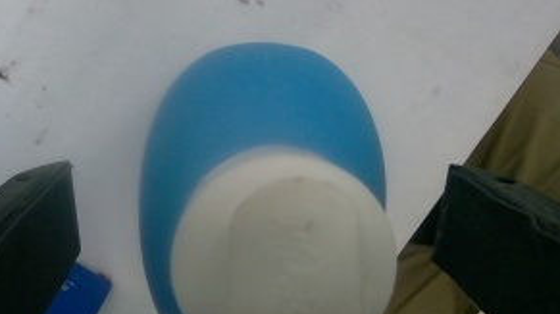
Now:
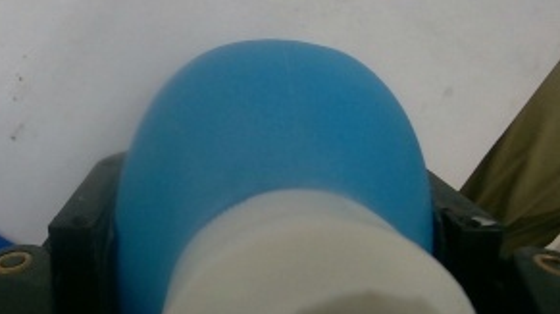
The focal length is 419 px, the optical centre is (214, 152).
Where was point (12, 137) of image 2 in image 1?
[37, 142]
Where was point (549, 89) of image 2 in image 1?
[541, 89]
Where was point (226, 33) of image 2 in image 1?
[229, 43]
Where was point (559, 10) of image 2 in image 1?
[535, 14]
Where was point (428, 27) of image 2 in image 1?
[414, 33]
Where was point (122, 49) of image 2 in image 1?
[135, 59]
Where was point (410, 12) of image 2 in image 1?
[397, 20]
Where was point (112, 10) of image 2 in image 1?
[126, 25]
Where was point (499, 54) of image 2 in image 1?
[481, 56]
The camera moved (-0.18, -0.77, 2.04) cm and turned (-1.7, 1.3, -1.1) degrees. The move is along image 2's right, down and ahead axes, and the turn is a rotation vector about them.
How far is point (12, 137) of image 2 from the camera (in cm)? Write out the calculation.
Match in image 1: (37, 142)
Lens distortion: small
Corrected for the turn = (37, 142) rotated by (1.7, -1.3, 1.1) degrees = (26, 126)
Disparity in x = 26 − 12 = 14 px
Pixels from centre = 26 − 214 = -188 px
Depth = (focal length × move right − pixels from centre × move ahead) ÷ disparity = (419 × (-0.18) − (-188) × 2.04) ÷ 14 = (-75.42 − (-383.52)) ÷ 14 = 308.1 ÷ 14 = 22.0 cm
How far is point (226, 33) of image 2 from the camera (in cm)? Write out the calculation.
Match in image 1: (229, 43)
Lens distortion: small
Corrected for the turn = (229, 43) rotated by (1.7, -1.3, 1.1) degrees = (222, 30)
Disparity in x = 222 − 226 = -4 px, too small to triangulate
Estimated depth ≈ 21.6 cm
